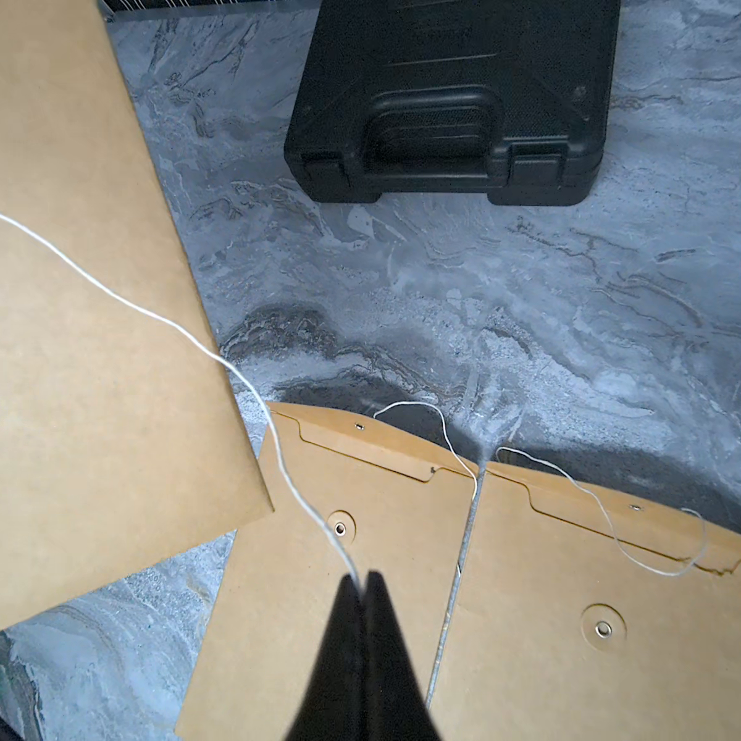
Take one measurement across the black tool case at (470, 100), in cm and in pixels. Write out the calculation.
Actual size ≈ 22.8 cm
Endpoints: (296, 98), (608, 103)
Apparent size = √((608 - 296)² + (103 - 98)²) = 312 px
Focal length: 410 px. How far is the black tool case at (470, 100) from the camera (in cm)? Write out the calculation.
Depth = focal length · actual size / apparent size = 410 · 22.8 / 312 = 30.0 cm
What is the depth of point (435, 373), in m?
0.32
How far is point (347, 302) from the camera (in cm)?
35.6
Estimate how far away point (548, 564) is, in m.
0.26
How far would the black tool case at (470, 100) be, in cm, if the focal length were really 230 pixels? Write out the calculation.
Depth = focal length · actual size / apparent size = 230 · 22.8 / 312 = 16.8 cm
